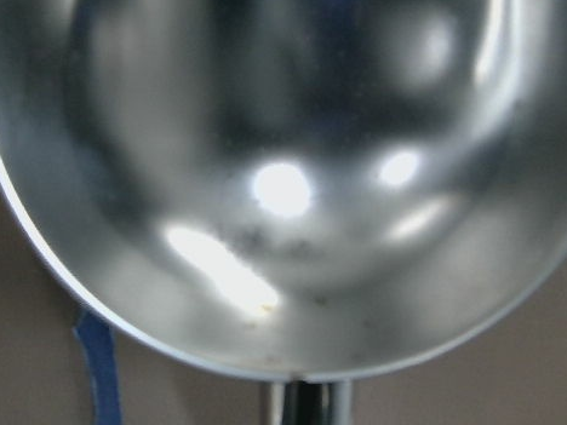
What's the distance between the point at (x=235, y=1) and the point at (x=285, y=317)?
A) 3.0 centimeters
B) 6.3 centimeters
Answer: B) 6.3 centimeters
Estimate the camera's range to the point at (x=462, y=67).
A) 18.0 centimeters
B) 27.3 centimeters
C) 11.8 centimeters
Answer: C) 11.8 centimeters
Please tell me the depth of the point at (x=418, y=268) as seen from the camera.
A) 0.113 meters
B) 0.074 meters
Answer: A) 0.113 meters
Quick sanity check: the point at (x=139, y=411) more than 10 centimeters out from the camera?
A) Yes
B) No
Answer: A) Yes
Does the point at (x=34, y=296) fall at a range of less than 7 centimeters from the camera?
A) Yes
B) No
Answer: B) No
